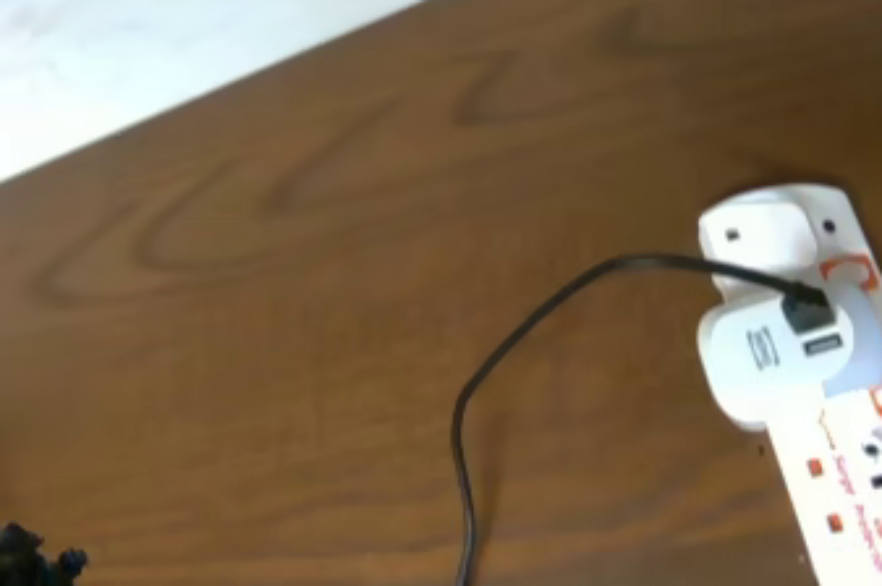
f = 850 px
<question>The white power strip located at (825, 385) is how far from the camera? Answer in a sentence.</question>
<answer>The distance between the lens and the white power strip located at (825, 385) is 324 millimetres.</answer>
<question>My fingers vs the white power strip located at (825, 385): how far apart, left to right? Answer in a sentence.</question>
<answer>The lateral offset of the white power strip located at (825, 385) from the gripper fingertips is 145 millimetres to the right.</answer>
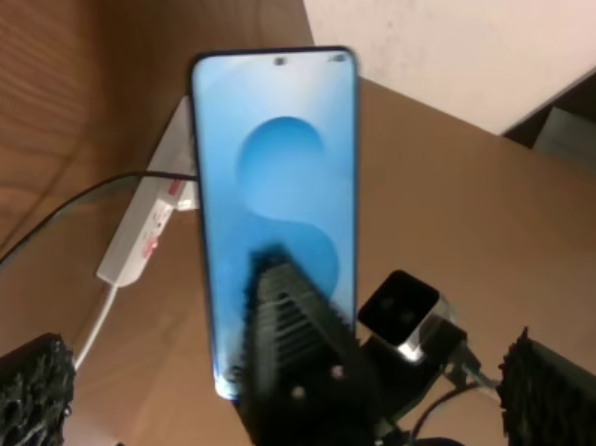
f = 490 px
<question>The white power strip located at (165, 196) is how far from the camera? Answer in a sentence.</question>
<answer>The distance between the lens and the white power strip located at (165, 196) is 463 millimetres.</answer>
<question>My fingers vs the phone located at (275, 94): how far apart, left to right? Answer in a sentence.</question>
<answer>The lateral offset of the phone located at (275, 94) from the gripper fingertips is 7 millimetres to the left.</answer>
